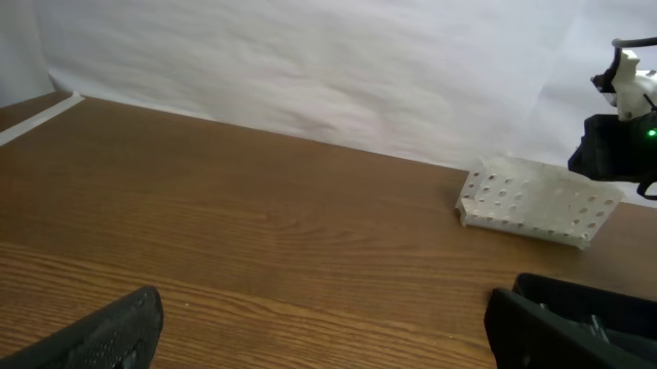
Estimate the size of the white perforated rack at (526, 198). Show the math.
Real span ~ 19.5 cm
Opposite edges: (463, 186), (609, 215)
Span in pixels = sqrt((609 - 463)**2 + (215 - 186)**2) = 149 px
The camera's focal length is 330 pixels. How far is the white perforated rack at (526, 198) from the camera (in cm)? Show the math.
Depth = focal length * real span / span in pixels = 330 * 19.5 / 149 = 43.2 cm
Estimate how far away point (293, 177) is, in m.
0.515
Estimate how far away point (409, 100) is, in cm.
58.3
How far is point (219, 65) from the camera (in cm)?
58.2
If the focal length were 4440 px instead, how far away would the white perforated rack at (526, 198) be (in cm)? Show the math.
Depth = focal length * real span / span in pixels = 4440 * 19.5 / 149 = 581.1 cm
